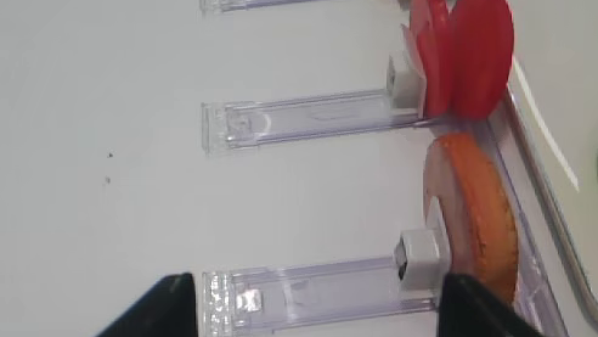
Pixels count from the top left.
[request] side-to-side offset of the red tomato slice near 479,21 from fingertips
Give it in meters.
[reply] right 0.097m
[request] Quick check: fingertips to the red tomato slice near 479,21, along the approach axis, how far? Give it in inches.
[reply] 9.6in
